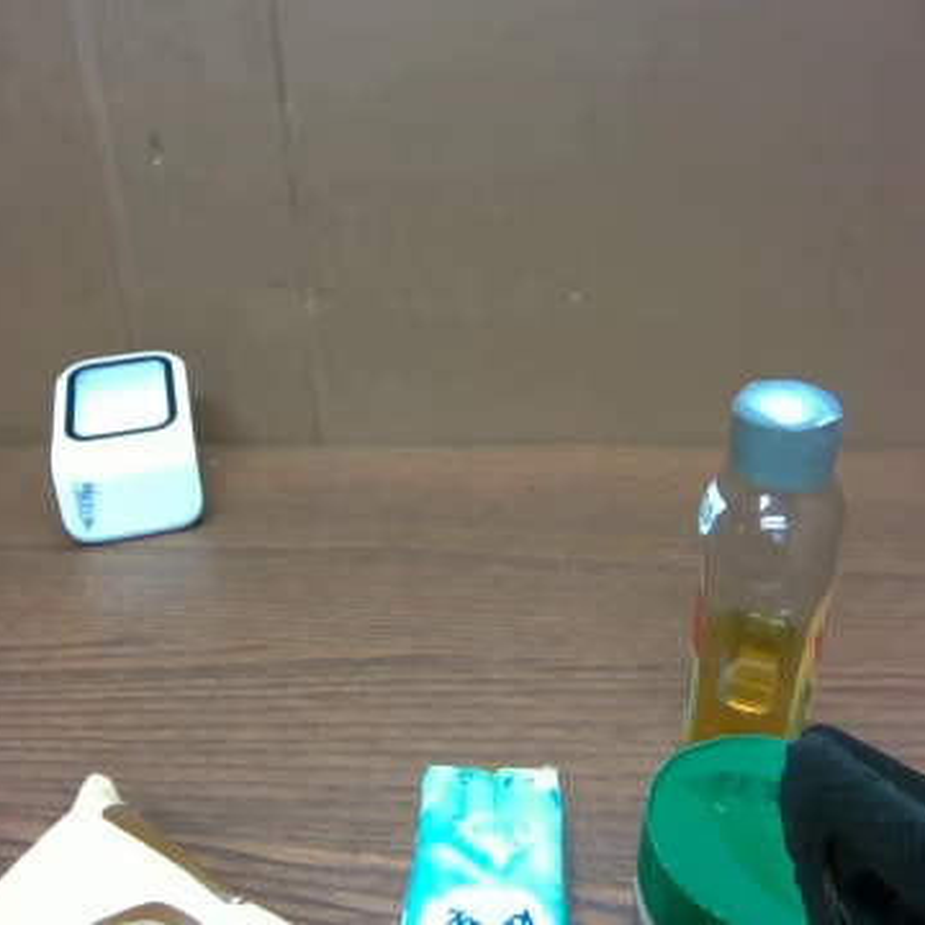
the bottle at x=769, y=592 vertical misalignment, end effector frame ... down by 8 centimetres
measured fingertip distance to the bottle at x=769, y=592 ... 21 centimetres
